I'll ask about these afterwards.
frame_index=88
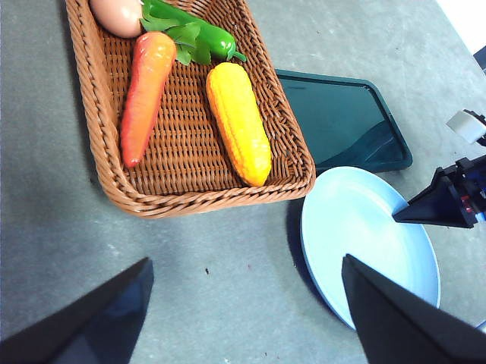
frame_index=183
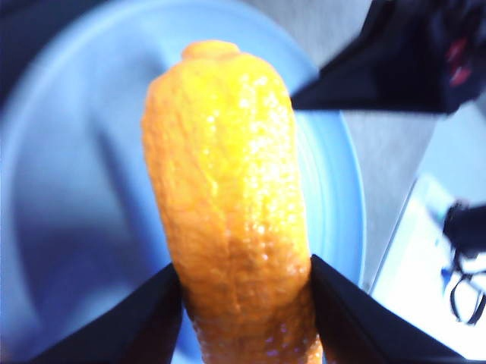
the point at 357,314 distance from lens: 8.2 cm
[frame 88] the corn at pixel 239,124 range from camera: 33.3 cm
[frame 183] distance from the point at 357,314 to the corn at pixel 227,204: 4.1 cm
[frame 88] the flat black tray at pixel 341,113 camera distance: 51.4 cm
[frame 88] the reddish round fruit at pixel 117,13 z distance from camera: 33.8 cm
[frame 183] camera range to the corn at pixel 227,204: 9.0 cm
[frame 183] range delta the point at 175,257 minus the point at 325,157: -22.1 cm
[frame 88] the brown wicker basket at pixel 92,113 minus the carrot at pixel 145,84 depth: -6.1 cm
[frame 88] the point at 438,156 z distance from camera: 60.2 cm
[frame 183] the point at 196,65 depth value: 9.1 cm
